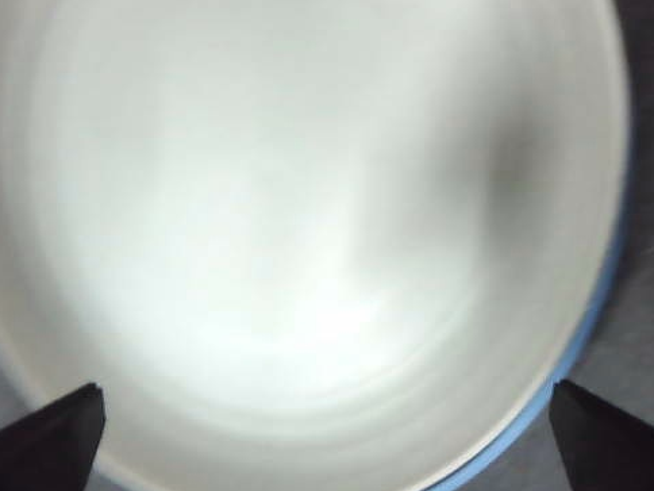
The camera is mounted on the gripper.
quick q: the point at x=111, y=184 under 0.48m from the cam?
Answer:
Yes
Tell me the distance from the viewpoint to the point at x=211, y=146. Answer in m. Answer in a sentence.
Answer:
Relative to the camera, the point at x=211, y=146 sits at a depth of 0.205m.
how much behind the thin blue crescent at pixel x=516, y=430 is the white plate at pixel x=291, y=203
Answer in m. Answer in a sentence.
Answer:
Relative to the camera, the white plate at pixel x=291, y=203 is deeper than the thin blue crescent at pixel x=516, y=430 by 0.048m.
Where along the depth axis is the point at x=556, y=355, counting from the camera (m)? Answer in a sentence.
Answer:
The point at x=556, y=355 appears at a camera distance of 0.146m.
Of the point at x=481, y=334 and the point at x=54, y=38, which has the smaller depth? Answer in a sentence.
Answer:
Between the point at x=481, y=334 and the point at x=54, y=38, the one that comes first in depth is the point at x=481, y=334.
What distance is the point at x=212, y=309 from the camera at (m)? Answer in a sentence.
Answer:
The point at x=212, y=309 has a depth from the camera of 0.212m.
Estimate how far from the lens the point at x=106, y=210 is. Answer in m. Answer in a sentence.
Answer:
The distance from the camera to the point at x=106, y=210 is 0.221m.
